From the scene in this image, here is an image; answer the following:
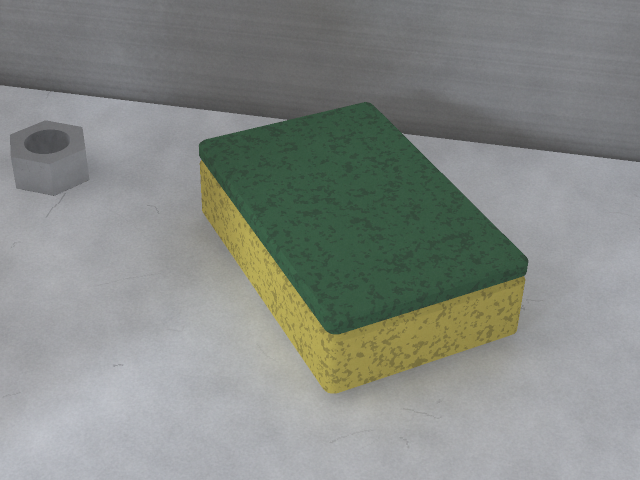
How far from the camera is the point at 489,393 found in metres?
0.327

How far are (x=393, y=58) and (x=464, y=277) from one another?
13.1 centimetres

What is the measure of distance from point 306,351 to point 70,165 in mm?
124

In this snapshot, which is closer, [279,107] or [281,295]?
[281,295]

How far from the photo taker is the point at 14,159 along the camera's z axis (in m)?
0.395

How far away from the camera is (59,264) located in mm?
370

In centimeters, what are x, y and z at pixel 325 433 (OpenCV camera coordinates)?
(0.2, 5.3, 31.3)

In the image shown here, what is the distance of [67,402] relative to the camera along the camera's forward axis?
1.051ft

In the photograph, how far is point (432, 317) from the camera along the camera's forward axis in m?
0.322

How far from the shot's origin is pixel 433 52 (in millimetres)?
421

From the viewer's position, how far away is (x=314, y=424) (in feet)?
1.035

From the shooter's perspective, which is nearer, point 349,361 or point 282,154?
point 349,361

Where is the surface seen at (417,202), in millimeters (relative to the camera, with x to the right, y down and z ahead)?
(30, -12, 350)

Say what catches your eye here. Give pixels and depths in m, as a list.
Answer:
- nut (49, 157): 0.395 m

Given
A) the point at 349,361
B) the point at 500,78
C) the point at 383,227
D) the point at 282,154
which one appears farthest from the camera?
the point at 500,78

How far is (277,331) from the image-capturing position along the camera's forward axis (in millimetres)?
346

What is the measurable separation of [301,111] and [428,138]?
0.170ft

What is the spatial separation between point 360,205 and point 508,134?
0.360ft
